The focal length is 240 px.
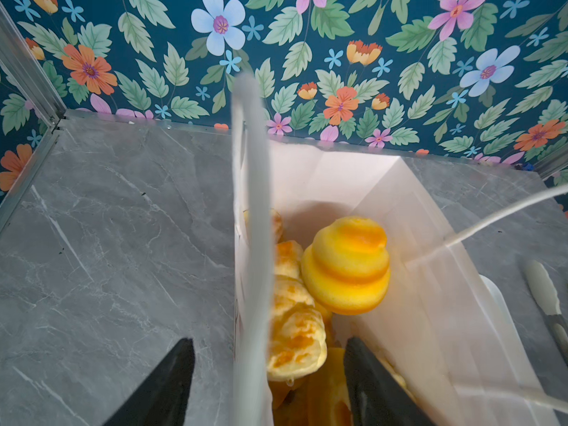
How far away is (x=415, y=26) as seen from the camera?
407mm

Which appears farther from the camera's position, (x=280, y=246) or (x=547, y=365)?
(x=547, y=365)

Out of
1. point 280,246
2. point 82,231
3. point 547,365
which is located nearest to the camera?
point 280,246

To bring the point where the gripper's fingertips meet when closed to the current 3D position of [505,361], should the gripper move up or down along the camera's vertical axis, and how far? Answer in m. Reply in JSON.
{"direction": "down", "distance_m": 0.022}

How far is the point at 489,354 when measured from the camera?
0.14m

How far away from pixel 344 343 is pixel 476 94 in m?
0.55

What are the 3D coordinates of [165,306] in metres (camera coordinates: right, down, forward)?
(-0.170, 0.126, 0.330)

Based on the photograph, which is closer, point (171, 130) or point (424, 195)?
point (424, 195)

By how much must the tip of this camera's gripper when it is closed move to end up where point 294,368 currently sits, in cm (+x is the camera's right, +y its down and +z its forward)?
(1.3, 4.9, 7.1)

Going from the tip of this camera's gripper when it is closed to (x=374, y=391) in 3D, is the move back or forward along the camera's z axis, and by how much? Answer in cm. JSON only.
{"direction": "back", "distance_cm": 2.5}

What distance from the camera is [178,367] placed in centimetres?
7.6

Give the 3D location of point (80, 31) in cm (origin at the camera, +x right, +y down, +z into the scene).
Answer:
(-33.8, -28.2, 38.0)

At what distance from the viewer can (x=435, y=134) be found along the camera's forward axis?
22.92 inches

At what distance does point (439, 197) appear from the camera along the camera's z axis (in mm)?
537

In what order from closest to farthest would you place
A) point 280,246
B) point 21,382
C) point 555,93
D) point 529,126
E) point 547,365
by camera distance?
1. point 280,246
2. point 21,382
3. point 547,365
4. point 555,93
5. point 529,126

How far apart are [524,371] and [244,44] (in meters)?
0.49

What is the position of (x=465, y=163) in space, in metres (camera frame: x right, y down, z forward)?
(0.454, -0.116, 0.623)

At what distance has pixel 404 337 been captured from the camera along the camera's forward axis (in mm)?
192

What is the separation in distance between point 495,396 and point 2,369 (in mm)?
479

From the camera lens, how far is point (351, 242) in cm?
17.4

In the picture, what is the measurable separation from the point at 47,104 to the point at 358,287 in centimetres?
64.8

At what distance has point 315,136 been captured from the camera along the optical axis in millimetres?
573

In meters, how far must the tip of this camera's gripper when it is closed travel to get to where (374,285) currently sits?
0.11

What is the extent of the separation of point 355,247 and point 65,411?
368mm

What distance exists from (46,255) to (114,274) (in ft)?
0.34

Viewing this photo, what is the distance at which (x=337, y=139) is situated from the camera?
58.3cm

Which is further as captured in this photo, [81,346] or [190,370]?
[81,346]
